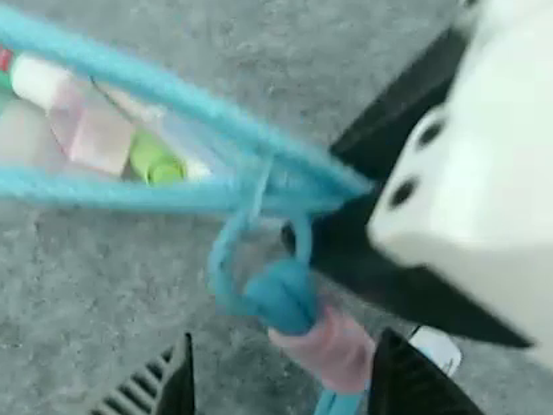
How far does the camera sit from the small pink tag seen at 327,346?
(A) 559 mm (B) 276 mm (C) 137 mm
C
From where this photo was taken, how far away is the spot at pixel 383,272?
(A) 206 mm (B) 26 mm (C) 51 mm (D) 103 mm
D
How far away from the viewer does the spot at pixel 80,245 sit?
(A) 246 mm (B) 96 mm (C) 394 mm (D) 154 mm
A
